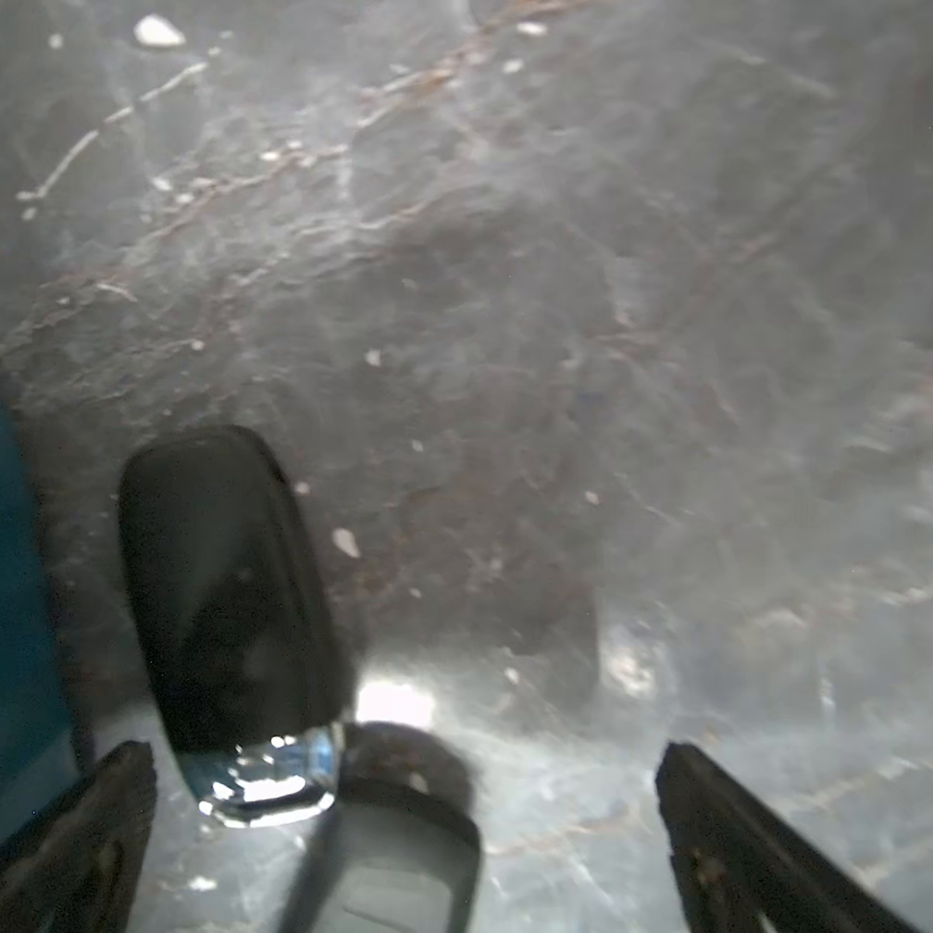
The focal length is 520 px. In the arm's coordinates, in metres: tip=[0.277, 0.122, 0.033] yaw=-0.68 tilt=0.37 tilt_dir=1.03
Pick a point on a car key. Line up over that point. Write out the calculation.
Car key: at (229, 596)
Where the gripper would land: (422, 694)
Error right in the image ≈ -0.038 m
Error up in the image ≈ 0.026 m
Image right, in the arm's axes = (cos(yaw), sin(yaw)) = (cos(-0.68), sin(-0.68)) = (0.778, -0.629)
Image up, in the arm's axes = (-sin(yaw), cos(yaw)) = (0.629, 0.778)
Move = error right × image right + error up × image up = -0.038 × (0.778, -0.629) + 0.026 × (0.629, 0.778) = (-0.013, 0.044) m
Target = tip + move = (0.277, 0.122) + (-0.013, 0.044) = (0.264, 0.166) m
Length of the move = √((-0.013)² + 0.044²) = 0.046 m
Lined up to begin with (within 0.02 m)? 0.046 ≥ 0.02, so no
